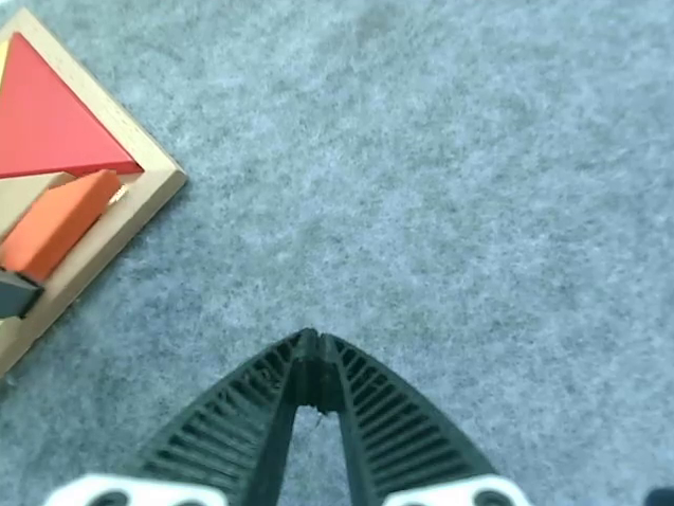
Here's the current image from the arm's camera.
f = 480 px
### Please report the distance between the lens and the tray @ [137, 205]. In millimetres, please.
170 mm

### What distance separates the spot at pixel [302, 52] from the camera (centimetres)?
18 cm

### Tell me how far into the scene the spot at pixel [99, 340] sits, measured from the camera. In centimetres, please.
17 cm

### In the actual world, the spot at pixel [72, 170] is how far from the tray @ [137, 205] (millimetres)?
34 mm

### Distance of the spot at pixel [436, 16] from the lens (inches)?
7 in

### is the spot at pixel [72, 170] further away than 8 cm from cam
yes

